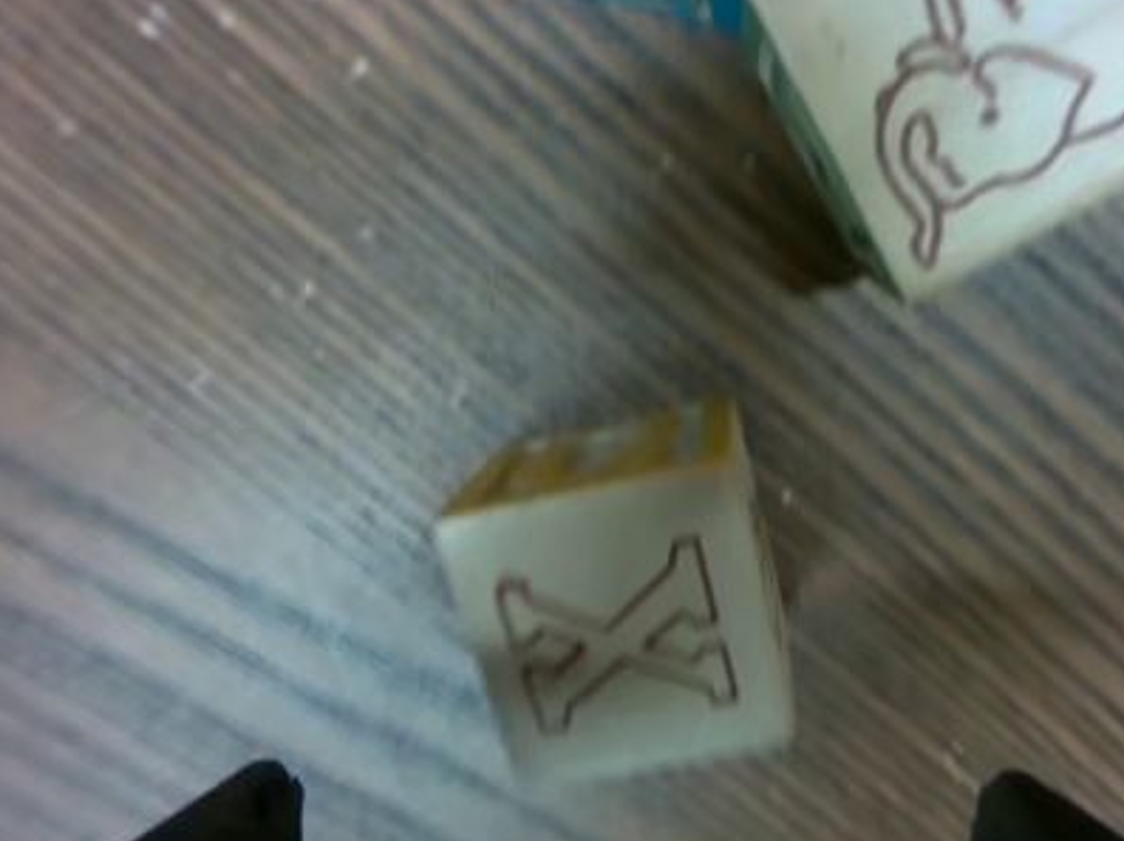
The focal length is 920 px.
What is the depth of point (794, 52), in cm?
7.3
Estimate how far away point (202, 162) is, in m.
0.109
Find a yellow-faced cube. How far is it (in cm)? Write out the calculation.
Pixel: (601, 542)
Endpoints: (469, 634), (770, 567)
Size in the image = sqrt((770 - 469)**2 + (634 - 567)**2) = 308 px
Physical size ~ 3.1 cm
Distance from the camera = focal length * physical size / size in the image = 920 * 3.1 / 308 = 9.3 cm
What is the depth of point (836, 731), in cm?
12.4
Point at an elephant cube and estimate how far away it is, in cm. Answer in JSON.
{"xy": [992, 94], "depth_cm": 7.3}
